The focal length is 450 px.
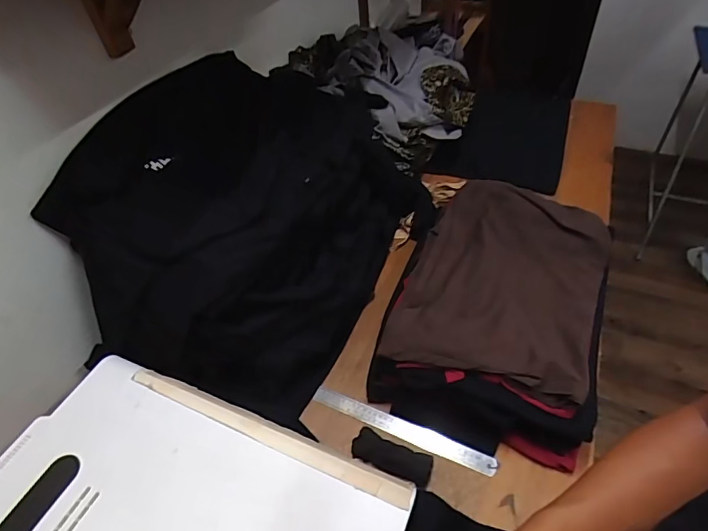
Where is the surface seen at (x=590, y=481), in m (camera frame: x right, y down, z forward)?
(0.205, 0.187, 0.385)

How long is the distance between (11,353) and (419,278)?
73.4cm

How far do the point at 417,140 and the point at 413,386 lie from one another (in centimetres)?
68.6

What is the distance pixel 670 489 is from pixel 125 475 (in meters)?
0.58

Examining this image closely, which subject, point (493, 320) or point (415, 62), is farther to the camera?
point (415, 62)

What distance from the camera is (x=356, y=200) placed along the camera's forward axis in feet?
3.08

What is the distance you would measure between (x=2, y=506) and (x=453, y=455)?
613 millimetres

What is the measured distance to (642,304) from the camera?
5.965ft

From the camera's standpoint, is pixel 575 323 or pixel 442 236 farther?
pixel 442 236

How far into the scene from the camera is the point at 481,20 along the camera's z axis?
2200 mm

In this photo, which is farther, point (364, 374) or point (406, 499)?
point (364, 374)

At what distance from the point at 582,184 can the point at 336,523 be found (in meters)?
1.10

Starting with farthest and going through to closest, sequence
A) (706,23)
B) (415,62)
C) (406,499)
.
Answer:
(706,23), (415,62), (406,499)

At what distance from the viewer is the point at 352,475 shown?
0.55 m

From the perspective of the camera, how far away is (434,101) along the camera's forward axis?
1.20m

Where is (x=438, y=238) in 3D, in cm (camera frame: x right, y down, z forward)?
(17.2, -5.5, 91.0)

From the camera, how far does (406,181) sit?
1129 millimetres

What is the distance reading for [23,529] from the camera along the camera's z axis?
52.6cm

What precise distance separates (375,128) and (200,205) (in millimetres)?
519

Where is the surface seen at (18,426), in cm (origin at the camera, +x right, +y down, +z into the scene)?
(-58.5, 28.1, 77.7)

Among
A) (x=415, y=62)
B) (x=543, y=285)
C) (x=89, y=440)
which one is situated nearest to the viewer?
(x=89, y=440)

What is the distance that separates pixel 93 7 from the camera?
2.241 ft

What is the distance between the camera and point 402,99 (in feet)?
3.70
